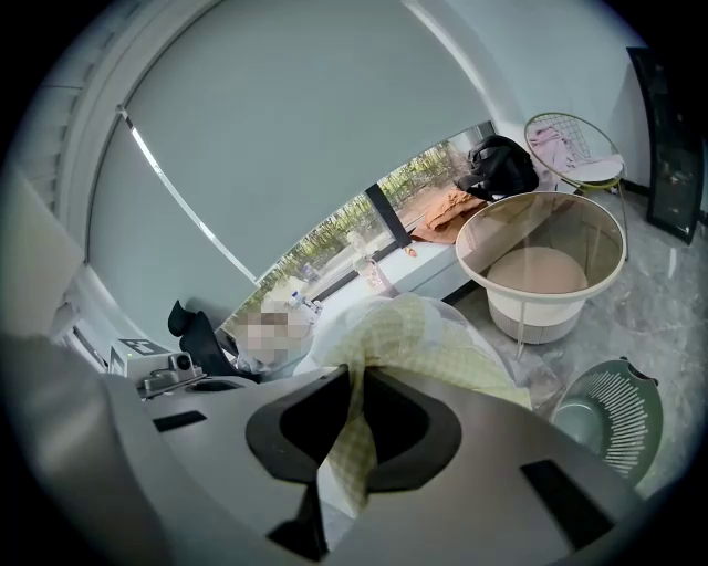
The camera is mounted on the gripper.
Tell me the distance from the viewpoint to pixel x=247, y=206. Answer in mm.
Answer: Roughly 724 mm.
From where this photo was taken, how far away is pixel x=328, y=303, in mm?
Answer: Roughly 1075 mm.
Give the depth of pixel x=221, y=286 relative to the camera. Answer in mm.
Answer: Roughly 914 mm.
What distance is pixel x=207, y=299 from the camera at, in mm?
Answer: Roughly 937 mm.
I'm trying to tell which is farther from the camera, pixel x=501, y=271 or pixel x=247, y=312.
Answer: Pixel x=247, y=312.
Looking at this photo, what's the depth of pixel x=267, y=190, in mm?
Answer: Roughly 706 mm.
